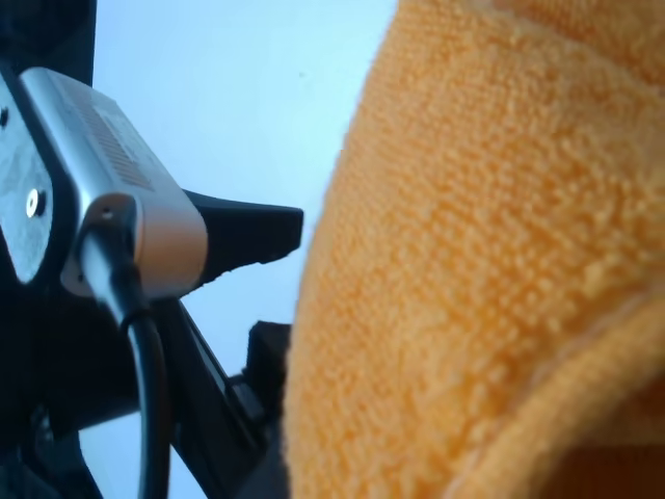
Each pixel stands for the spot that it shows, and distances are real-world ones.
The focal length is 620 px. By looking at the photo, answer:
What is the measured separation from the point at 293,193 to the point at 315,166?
0.02m

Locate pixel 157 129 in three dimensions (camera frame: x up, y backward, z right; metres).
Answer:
(0.095, -0.479, -0.132)

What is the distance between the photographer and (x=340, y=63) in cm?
29.5

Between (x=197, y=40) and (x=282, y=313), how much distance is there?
19.8 centimetres

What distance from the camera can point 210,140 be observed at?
40.6 cm

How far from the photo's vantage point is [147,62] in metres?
0.49

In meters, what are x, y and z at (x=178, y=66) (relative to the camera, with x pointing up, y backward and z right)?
(0.132, -0.443, -0.107)

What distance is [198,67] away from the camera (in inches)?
16.39

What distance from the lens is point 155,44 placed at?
47.6cm

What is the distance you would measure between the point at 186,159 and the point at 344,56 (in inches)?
7.18

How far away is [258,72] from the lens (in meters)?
0.35

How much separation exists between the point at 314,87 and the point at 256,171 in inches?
2.69

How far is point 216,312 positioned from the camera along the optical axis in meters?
0.41

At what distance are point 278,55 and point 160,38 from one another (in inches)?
6.80

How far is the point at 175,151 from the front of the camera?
0.45m

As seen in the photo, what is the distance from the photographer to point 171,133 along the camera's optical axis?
457 mm

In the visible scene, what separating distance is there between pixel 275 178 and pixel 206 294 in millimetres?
116

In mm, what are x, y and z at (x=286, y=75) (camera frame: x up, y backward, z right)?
(94, -331, -23)
